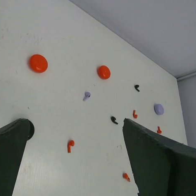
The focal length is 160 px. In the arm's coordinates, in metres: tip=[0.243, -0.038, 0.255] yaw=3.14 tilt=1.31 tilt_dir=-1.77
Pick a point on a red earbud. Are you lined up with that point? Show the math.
Red earbud: pixel (70, 145)
Going straight down, the gripper lands at: (8, 144)
Offset right in the picture: about 0.152 m
Offset up in the picture: about 0.007 m
Picture right, in the arm's axes = (cos(yaw), sin(yaw)) = (cos(3.14), sin(3.14)) = (-1.000, 0.002)
Picture up, in the arm's axes = (-sin(yaw), cos(yaw)) = (-0.002, -1.000)
Move = offset right * picture right + offset up * picture up = 0.152 * (-1.000, 0.002) + 0.007 * (-0.002, -1.000) = (-0.152, -0.007) m
Target = tip + move = (0.243, -0.038) + (-0.152, -0.007) = (0.091, -0.045) m
Length of the move = sqrt((-0.152)^2 + (-0.007)^2) = 0.152 m
Lined up (within 0.02 m)? 0.152 >= 0.02, so no
